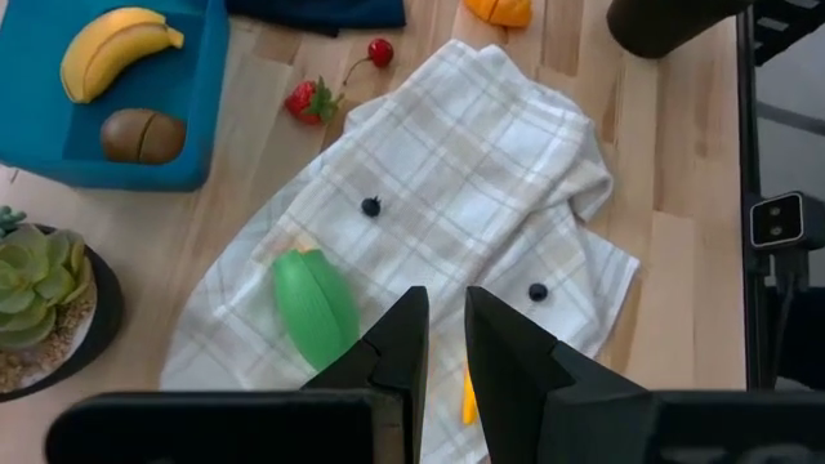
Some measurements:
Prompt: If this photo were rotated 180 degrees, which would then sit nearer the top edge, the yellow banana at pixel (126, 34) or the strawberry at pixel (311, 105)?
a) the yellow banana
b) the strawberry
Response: b) the strawberry

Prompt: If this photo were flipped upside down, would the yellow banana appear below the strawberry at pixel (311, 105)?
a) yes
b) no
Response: a) yes

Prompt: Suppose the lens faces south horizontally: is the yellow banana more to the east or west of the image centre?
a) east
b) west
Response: a) east

